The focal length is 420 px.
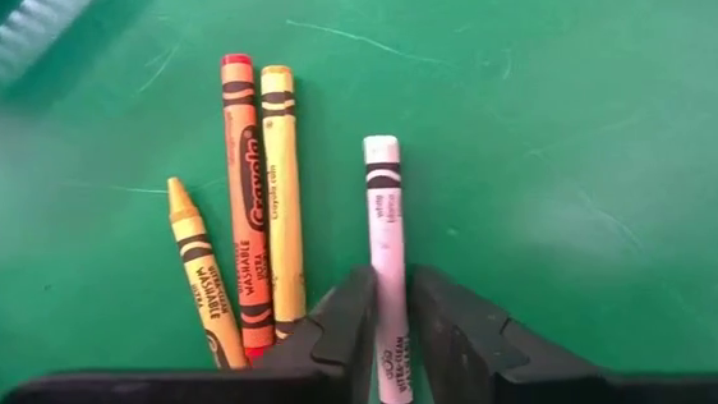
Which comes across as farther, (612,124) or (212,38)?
(212,38)

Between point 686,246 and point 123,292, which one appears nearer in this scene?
point 686,246

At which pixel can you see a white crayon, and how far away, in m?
(382, 220), 0.102 m

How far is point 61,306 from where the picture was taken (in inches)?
5.33

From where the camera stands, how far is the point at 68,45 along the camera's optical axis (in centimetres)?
13.3

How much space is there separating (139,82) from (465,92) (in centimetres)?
9.8

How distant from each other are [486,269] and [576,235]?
23 mm

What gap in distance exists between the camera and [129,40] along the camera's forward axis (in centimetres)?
12.8

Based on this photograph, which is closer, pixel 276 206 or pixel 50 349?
pixel 276 206

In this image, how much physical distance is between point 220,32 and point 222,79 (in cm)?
1.7

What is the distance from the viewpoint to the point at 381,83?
0.367 ft

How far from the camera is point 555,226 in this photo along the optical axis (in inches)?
4.05

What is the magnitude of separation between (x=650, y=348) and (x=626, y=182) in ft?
0.133

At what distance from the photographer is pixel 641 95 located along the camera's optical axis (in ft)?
0.323

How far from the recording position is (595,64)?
0.330 ft

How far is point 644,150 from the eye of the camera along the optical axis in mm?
98

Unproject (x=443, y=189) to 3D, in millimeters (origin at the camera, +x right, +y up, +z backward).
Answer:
(22, 3, -109)

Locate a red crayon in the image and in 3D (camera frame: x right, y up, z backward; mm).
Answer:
[247, 196], at (-31, 2, -113)

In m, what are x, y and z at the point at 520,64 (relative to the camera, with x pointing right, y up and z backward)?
(0.041, 0.034, -0.104)
